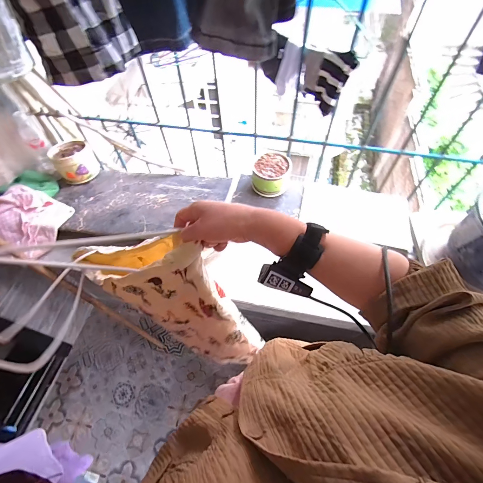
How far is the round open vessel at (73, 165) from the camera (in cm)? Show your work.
Edge pixels: (64, 142), (85, 183)
Actual size ~ 17.8 cm
Apparent size = sqrt((85 - 64)**2 + (183 - 142)**2) = 46 px
Focal length ~ 270 px
Distance = focal length * actual size / apparent size = 270 * 17.8 / 46 = 104.5 cm
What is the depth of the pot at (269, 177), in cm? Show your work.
Edge pixels: (272, 151), (272, 197)
Actual size ~ 15.9 cm
Apparent size = 197 - 151 = 46 px
Distance = focal length * actual size / apparent size = 270 * 15.9 / 46 = 93.3 cm
